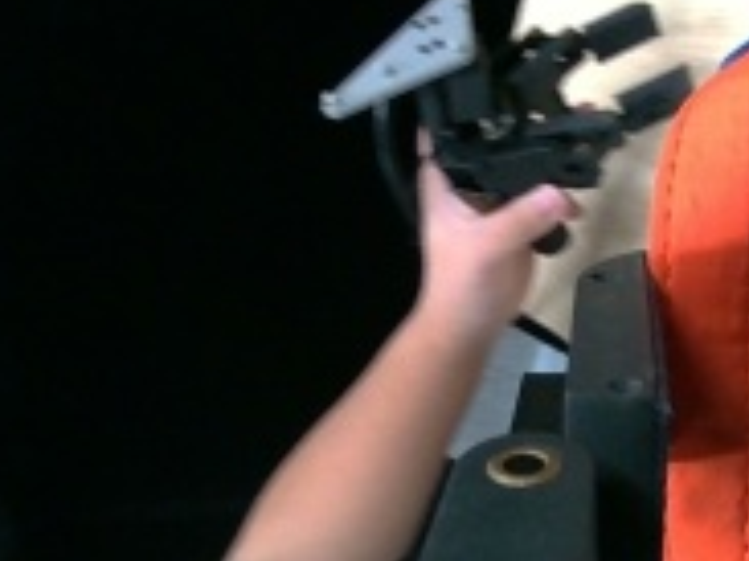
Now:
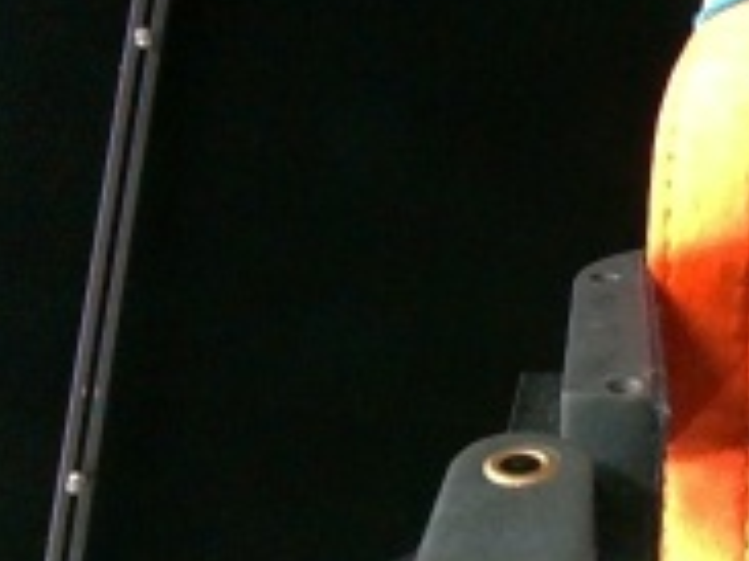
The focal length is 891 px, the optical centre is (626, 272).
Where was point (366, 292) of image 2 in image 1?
out of view
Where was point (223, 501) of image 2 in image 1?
[41, 118]
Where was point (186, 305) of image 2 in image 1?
out of view
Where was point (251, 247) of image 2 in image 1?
out of view
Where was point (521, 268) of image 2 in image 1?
out of view
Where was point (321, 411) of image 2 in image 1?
[154, 40]
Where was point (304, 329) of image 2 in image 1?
out of view
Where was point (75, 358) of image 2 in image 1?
out of view
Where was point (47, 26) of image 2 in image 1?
out of view
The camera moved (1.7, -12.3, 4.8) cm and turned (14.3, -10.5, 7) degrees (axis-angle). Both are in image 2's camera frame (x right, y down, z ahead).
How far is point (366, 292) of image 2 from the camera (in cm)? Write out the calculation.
In image 1: out of view, so can't triangulate
Depth by eye ≈ 121.9 cm
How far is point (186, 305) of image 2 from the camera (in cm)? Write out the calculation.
In image 1: out of view, so can't triangulate
Depth by eye ≈ 111.3 cm
